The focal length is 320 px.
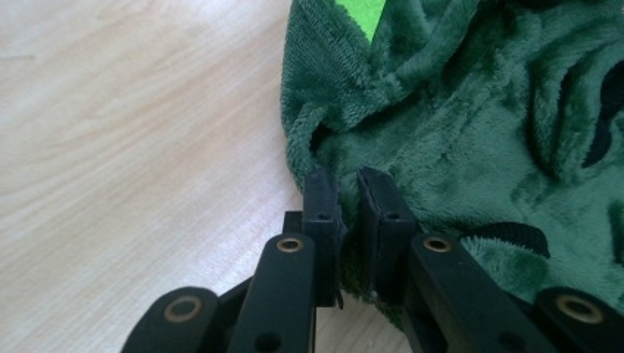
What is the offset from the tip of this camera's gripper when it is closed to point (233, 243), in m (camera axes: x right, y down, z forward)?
(-0.045, 0.022, 0.028)

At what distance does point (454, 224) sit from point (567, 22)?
0.265 ft

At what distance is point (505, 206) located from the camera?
0.105 m

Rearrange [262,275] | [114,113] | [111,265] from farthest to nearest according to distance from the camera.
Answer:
[114,113] → [111,265] → [262,275]

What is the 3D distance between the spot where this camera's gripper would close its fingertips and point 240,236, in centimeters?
5.5

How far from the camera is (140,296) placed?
13.2 centimetres

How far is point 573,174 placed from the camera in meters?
0.116

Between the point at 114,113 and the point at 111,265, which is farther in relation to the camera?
the point at 114,113

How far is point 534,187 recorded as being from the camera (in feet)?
0.378

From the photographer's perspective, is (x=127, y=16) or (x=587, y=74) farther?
(x=127, y=16)

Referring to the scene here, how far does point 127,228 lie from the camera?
0.141m

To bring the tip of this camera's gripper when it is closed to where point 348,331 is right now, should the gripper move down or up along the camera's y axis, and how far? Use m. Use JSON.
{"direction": "down", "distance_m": 0.057}

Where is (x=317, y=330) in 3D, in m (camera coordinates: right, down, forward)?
(0.002, 0.064, 0.132)

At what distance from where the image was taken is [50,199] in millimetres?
142

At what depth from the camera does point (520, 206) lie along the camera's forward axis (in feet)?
0.363

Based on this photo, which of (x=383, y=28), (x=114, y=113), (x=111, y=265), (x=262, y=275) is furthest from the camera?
(x=114, y=113)

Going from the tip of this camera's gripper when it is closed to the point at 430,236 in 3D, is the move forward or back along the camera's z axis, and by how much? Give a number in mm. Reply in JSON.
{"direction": "back", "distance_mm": 41}

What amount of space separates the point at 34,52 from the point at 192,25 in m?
0.081

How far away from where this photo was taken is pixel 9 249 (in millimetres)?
134

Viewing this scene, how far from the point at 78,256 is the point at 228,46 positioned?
12.6 centimetres

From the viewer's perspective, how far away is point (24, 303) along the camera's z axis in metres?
0.128

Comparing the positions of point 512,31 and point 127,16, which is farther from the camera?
point 127,16

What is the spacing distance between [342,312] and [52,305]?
0.119 m

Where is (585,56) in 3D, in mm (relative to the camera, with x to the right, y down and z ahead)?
(96, -42, 112)

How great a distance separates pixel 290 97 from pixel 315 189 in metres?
0.039

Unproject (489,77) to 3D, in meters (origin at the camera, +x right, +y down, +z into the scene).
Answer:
(0.061, -0.034, 0.109)
